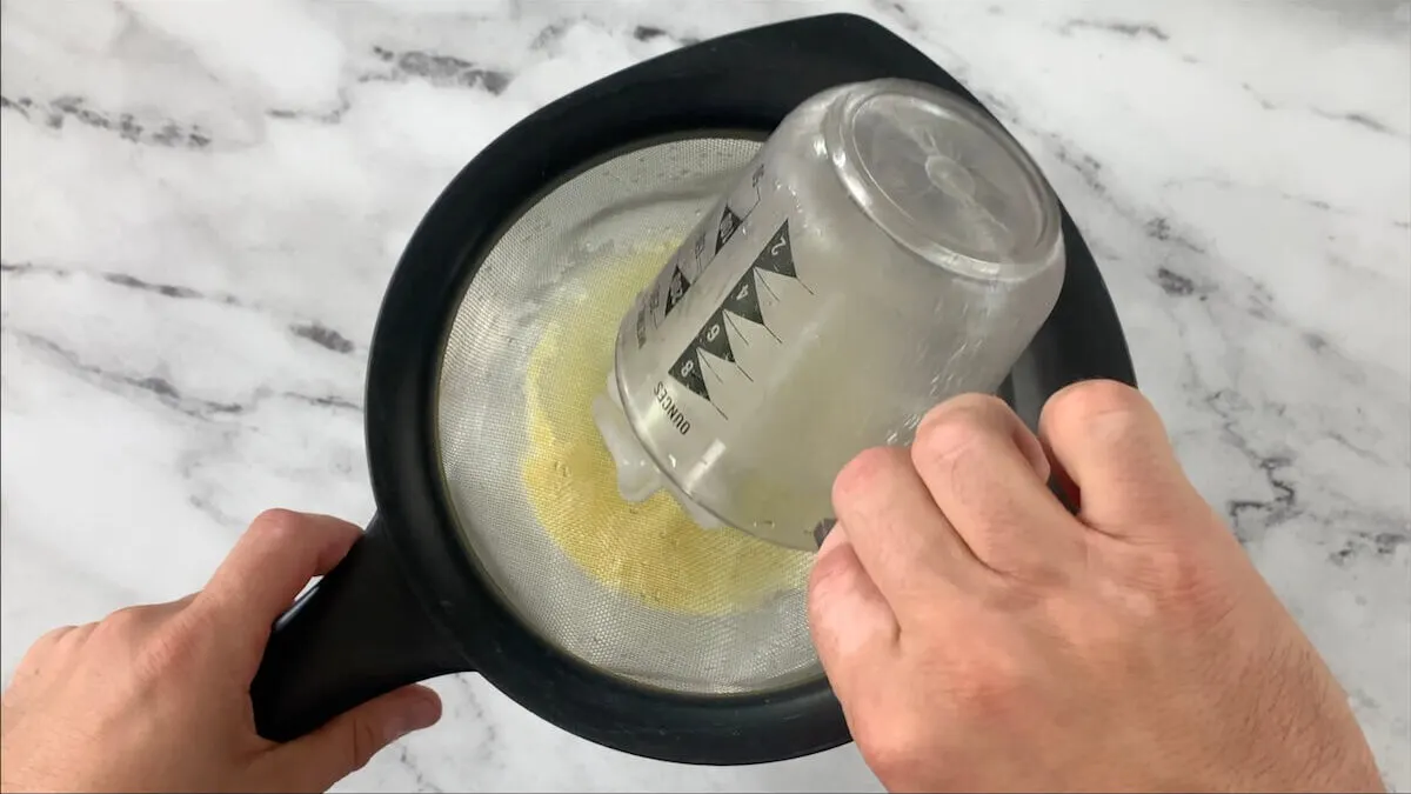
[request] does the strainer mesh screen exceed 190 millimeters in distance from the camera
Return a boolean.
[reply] True
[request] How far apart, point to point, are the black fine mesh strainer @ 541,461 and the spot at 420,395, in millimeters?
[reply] 51 millimeters
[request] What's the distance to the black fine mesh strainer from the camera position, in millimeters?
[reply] 435 millimeters
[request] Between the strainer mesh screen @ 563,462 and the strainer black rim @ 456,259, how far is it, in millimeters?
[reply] 74 millimeters
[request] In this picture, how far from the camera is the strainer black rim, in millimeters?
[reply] 395 millimeters
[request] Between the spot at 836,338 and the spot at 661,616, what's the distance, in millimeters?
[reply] 117 millimeters
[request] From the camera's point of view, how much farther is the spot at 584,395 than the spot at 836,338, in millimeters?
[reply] 78 millimeters
